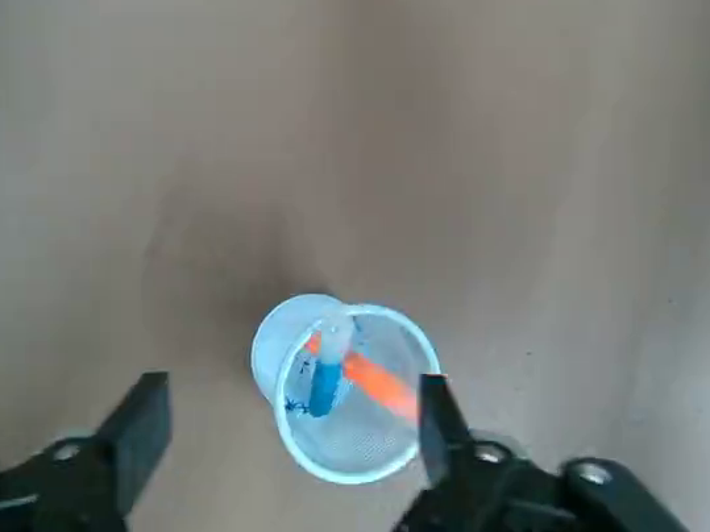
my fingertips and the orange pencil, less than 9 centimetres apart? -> no
